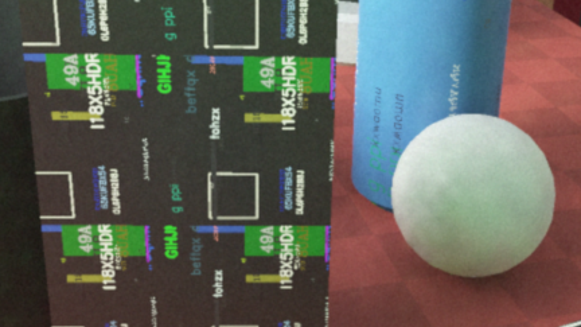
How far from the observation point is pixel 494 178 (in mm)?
366

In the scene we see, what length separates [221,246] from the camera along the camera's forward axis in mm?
305

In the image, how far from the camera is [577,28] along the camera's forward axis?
700 mm

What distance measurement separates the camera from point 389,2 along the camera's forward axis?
1.325 feet

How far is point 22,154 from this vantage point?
33.5cm

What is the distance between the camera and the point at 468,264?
37.9 cm

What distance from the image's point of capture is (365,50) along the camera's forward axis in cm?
42.6

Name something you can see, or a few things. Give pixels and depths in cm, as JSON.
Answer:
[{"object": "box", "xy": [182, 112], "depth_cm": 28.4}, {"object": "ball", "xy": [474, 195], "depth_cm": 36.5}]

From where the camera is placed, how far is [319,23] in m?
0.272
